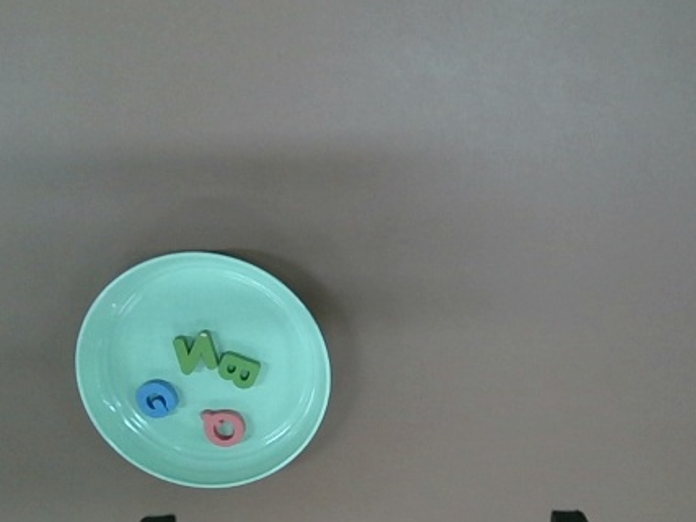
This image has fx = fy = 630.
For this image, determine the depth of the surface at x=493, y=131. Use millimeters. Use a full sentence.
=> In camera coordinates, the surface at x=493, y=131 has a depth of 474 millimetres.
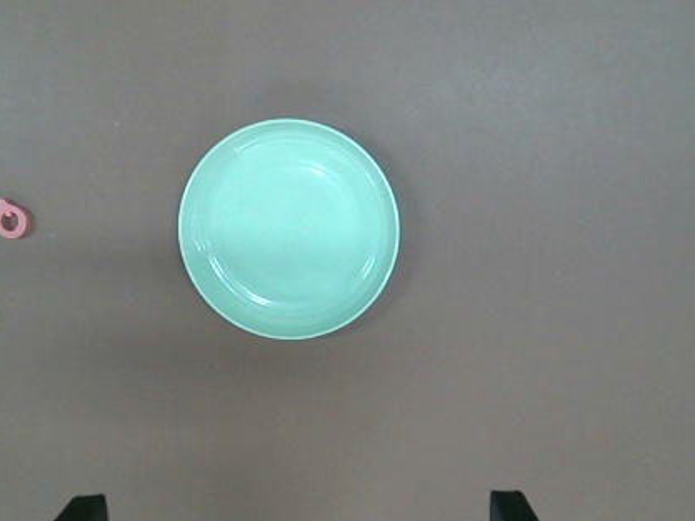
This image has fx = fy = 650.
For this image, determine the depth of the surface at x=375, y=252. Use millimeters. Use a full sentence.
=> In camera coordinates, the surface at x=375, y=252 has a depth of 592 millimetres.
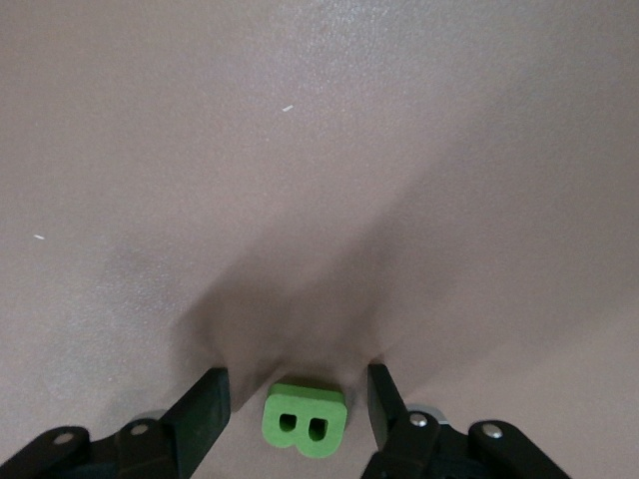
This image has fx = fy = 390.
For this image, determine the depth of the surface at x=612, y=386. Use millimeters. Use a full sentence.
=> In camera coordinates, the surface at x=612, y=386 has a depth of 155 millimetres.
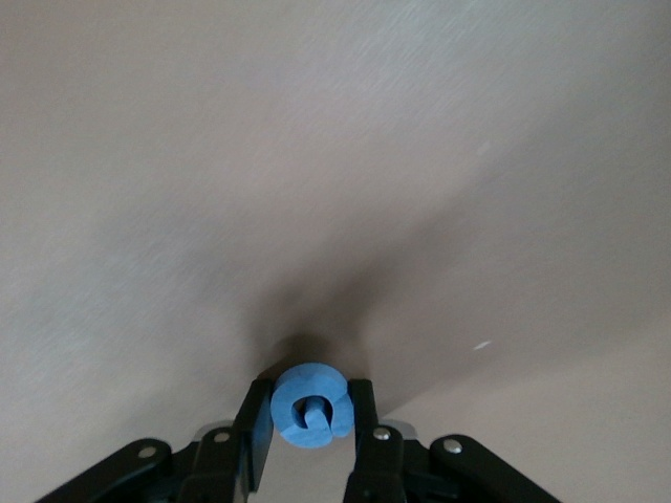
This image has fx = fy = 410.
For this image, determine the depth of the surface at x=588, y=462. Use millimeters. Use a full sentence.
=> In camera coordinates, the surface at x=588, y=462 has a depth of 164 millimetres.
